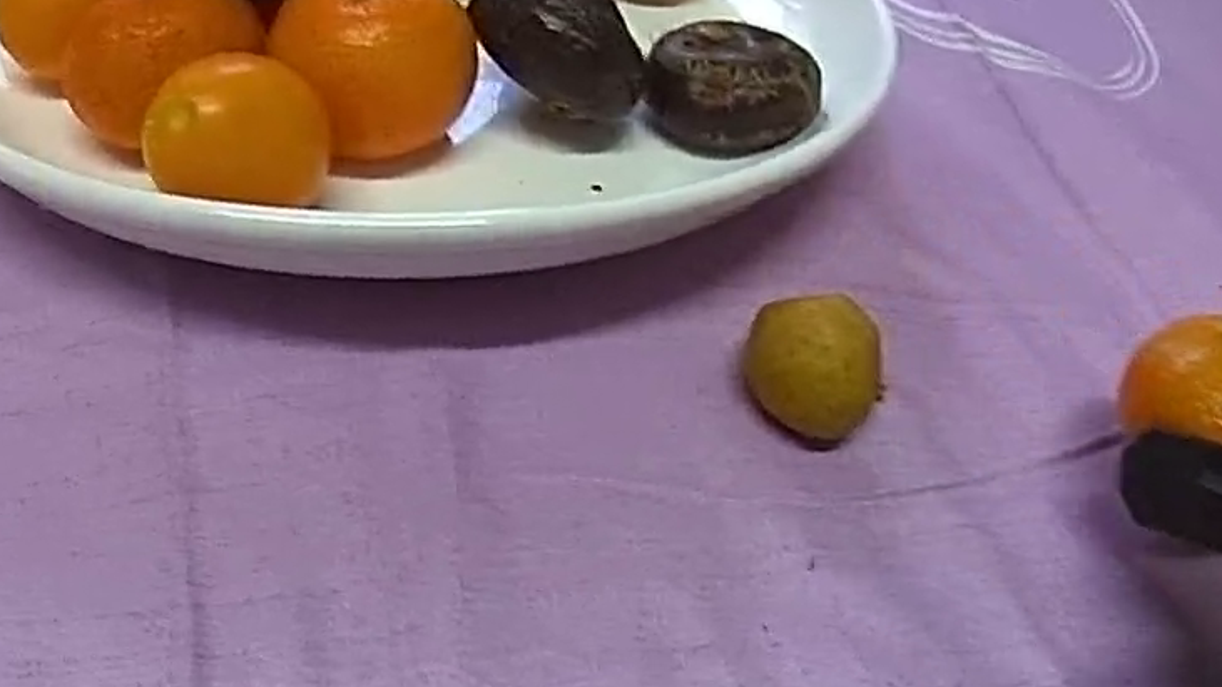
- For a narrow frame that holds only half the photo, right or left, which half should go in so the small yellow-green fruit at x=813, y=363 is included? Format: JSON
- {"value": "right"}
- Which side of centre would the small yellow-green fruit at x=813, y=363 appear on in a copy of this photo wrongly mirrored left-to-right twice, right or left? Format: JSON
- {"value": "right"}
